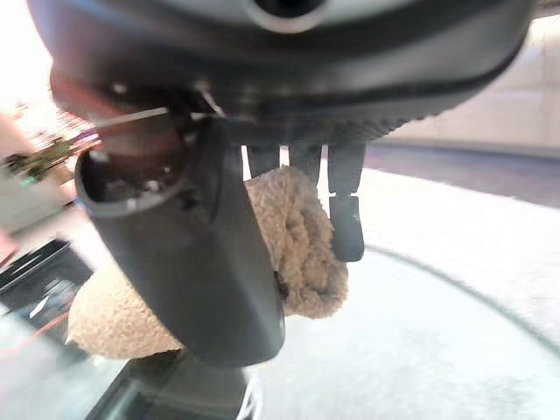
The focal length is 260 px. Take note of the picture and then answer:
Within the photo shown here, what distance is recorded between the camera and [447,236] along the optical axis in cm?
65.4

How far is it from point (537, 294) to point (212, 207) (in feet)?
2.063

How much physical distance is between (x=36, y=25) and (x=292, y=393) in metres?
0.579

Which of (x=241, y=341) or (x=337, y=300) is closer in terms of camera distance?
(x=241, y=341)

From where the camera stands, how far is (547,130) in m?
0.692

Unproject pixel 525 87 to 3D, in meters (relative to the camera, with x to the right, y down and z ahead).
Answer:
(0.657, -0.348, 0.698)

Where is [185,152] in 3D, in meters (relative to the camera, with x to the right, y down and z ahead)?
(-0.020, -0.014, 0.058)

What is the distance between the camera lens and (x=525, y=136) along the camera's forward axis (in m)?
0.738

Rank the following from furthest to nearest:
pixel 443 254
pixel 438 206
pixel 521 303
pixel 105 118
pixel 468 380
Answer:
pixel 438 206, pixel 443 254, pixel 521 303, pixel 468 380, pixel 105 118

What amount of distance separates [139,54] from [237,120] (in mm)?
21

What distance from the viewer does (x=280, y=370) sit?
543 millimetres

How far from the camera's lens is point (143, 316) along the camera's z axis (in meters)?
0.112

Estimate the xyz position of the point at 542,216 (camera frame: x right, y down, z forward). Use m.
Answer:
(0.586, -0.005, 0.585)

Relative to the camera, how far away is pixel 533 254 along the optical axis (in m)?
0.523

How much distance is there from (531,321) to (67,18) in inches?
24.63

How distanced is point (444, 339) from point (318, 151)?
0.512 m

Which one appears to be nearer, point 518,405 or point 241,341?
point 241,341

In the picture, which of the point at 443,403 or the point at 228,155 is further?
the point at 443,403

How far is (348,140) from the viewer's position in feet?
0.248

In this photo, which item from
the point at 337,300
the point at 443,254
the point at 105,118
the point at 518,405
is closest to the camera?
the point at 105,118

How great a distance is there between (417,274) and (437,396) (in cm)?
25.6

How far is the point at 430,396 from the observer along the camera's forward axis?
0.407 metres

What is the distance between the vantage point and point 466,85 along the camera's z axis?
0.176 feet
